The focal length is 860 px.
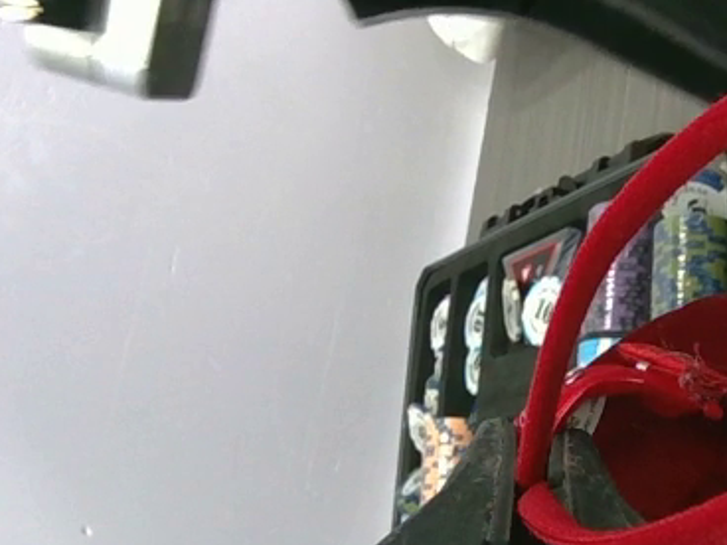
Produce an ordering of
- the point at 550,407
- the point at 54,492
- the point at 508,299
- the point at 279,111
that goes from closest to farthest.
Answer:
the point at 550,407
the point at 508,299
the point at 54,492
the point at 279,111

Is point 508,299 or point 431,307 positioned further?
point 431,307

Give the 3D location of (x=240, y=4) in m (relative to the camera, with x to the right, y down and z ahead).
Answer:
(-0.091, -0.208, 0.720)

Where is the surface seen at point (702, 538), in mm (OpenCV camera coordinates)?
(30, 24, 72)

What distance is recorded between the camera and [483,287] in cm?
57.2

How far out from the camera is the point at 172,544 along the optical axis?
645 millimetres

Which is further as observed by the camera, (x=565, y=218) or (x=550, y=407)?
(x=565, y=218)

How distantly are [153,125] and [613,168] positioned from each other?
37.2 centimetres

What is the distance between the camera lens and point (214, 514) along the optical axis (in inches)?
25.89

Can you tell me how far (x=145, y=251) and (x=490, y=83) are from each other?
1.109ft

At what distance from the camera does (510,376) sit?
495mm

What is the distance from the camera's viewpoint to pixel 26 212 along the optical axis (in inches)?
25.43

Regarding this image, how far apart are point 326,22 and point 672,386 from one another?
64.8 centimetres

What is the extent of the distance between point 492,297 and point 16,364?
0.327 metres

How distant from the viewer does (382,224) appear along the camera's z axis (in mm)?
737

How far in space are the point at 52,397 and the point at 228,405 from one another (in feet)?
0.383

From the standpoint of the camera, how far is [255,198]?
70.3cm

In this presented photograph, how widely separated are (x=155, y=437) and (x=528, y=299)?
309 millimetres

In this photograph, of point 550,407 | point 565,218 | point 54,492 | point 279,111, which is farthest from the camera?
point 279,111

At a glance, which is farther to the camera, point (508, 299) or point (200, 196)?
point (200, 196)

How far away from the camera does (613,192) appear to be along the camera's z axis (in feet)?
1.435

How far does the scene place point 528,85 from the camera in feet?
2.286

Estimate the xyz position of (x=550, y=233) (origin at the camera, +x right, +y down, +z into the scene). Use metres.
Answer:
(0.110, -0.023, 0.497)
